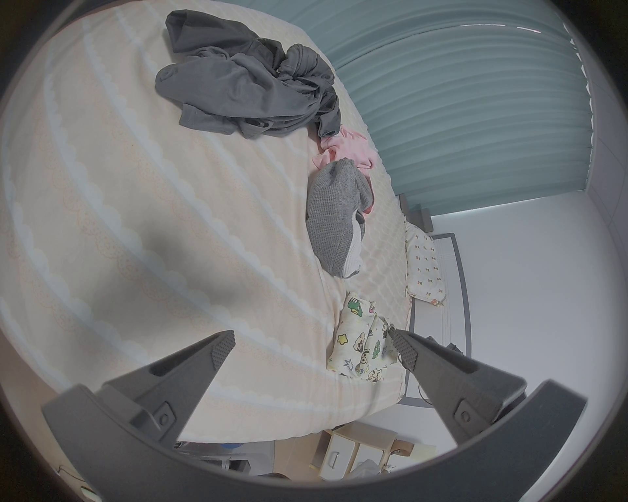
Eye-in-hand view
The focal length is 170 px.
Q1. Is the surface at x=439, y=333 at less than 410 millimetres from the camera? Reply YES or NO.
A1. NO

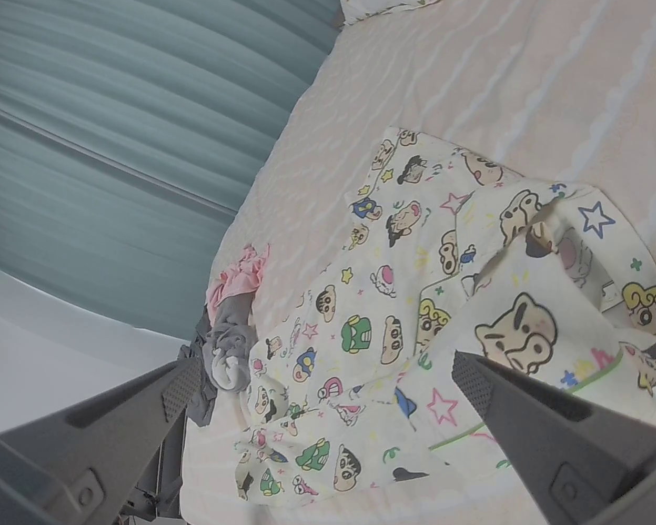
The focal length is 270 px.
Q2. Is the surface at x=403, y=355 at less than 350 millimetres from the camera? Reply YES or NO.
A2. YES

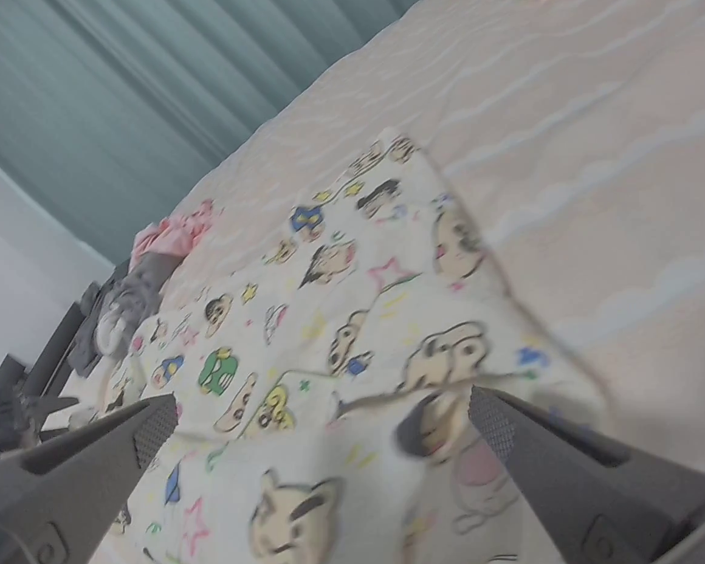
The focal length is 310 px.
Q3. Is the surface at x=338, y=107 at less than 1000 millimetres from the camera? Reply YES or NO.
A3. YES

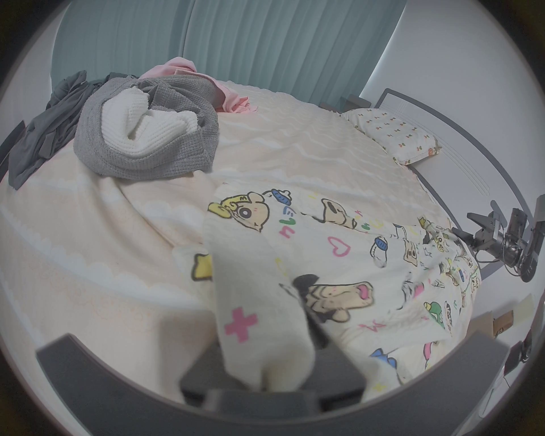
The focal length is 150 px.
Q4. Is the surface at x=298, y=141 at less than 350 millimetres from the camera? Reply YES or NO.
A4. YES

